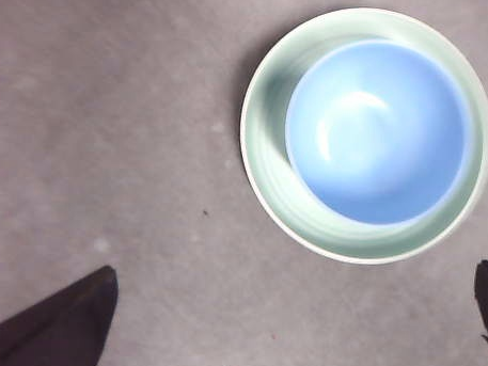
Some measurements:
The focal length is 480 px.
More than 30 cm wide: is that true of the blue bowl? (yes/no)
No.
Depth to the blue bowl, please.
40.2 cm or so.
